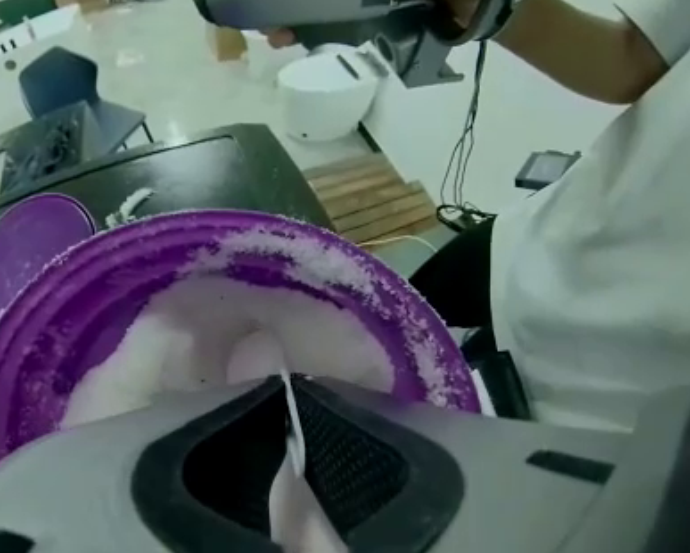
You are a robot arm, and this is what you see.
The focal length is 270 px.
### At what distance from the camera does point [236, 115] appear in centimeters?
164.8 centimetres

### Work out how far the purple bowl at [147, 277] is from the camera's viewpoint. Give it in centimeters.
9.0 centimetres

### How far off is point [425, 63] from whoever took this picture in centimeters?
14.1 centimetres

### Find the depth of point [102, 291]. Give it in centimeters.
7.7 centimetres

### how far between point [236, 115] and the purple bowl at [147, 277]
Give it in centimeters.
207.8 centimetres

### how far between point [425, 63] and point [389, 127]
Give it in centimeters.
180.2 centimetres

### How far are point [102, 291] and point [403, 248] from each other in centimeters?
149.9 centimetres

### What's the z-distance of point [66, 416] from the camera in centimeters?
7.6 centimetres

